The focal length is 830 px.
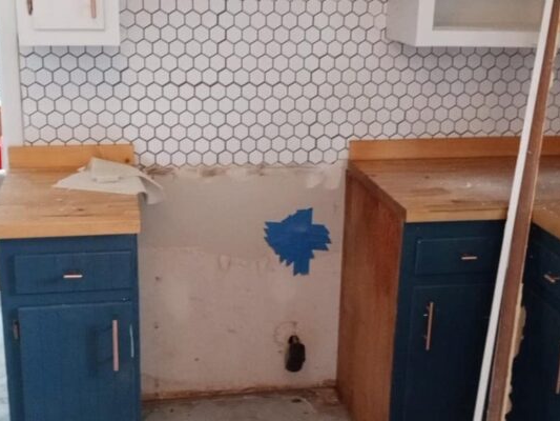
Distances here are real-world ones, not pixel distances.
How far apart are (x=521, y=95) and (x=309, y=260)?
915mm

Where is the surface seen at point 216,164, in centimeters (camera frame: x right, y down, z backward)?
(-21, -15, -269)

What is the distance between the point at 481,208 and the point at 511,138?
70 centimetres

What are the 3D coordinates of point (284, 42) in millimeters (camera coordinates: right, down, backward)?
(13, -529, -2611)

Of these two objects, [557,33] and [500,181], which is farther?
[500,181]

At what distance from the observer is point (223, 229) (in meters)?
2.75

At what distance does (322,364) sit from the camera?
2.97m

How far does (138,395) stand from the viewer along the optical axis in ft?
7.27

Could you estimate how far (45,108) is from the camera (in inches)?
100

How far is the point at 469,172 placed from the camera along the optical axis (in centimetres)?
262

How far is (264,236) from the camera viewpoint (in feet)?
9.12

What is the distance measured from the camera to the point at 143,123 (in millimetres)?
2611

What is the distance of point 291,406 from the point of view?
9.44ft

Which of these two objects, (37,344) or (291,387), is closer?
(37,344)

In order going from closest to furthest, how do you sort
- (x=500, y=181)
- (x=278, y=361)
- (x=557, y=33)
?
(x=557, y=33), (x=500, y=181), (x=278, y=361)

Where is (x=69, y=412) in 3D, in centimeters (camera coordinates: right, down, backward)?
(-56, 54, -220)

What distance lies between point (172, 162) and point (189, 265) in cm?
36

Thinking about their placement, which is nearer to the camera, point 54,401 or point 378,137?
point 54,401

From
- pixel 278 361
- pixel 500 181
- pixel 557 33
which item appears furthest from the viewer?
pixel 278 361

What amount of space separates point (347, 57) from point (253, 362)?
43.6 inches

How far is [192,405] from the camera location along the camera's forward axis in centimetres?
287

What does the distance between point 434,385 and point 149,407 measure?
1.02m

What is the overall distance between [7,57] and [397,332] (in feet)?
4.61
